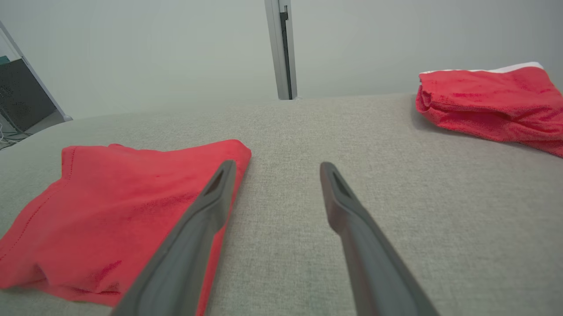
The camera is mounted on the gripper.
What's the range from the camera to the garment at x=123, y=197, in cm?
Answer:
Roughly 18.1 cm
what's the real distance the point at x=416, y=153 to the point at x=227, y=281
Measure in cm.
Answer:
Roughly 22.3 cm
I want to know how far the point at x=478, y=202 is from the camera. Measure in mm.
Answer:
Roughly 177 mm
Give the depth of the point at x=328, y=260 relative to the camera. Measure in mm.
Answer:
Roughly 156 mm
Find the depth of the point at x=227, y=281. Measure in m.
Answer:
Roughly 0.155 m
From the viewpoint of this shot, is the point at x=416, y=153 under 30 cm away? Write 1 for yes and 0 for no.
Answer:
1
